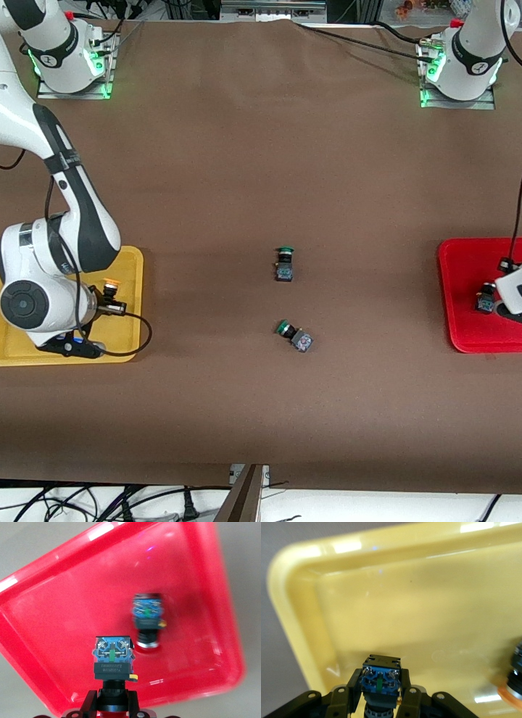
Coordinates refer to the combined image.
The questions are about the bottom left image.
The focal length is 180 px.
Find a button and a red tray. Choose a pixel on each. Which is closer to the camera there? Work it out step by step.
Button: at (113, 663), depth ~ 15.3 cm
Red tray: at (43, 645), depth ~ 30.4 cm
Compare the depths: 15.3 < 30.4
Answer: button
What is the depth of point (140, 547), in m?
0.213
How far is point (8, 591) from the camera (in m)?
0.242
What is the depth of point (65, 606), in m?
0.264
